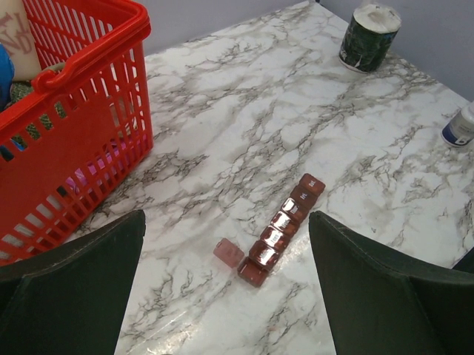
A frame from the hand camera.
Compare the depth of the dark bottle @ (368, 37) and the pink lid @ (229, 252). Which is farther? dark bottle
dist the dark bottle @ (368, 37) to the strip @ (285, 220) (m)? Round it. 0.44
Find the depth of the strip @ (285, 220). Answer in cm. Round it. 43
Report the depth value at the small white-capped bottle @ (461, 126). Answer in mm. 523
